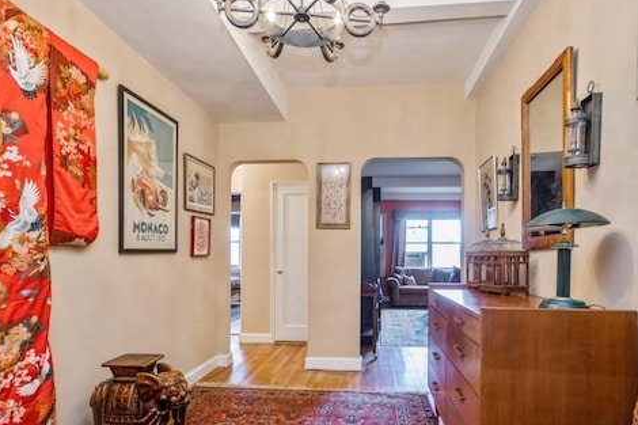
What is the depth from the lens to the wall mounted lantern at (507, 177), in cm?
270.1
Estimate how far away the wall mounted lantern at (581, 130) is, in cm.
171.5
